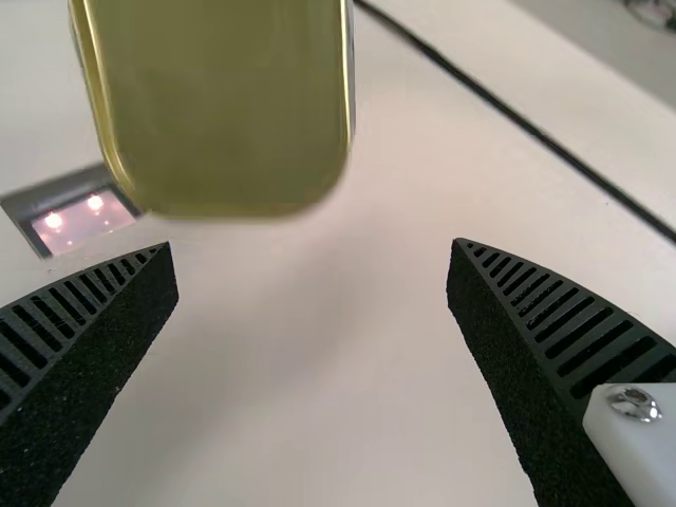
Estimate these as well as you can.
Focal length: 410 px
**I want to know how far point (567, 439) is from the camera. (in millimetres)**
About 69 millimetres.

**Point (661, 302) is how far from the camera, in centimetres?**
About 33.6 centimetres.

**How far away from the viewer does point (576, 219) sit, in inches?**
About 14.5 inches.

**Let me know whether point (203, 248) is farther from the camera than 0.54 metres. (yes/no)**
No.

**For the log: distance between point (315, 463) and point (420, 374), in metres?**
About 0.079 metres.

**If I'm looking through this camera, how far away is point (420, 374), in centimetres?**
About 23.9 centimetres.

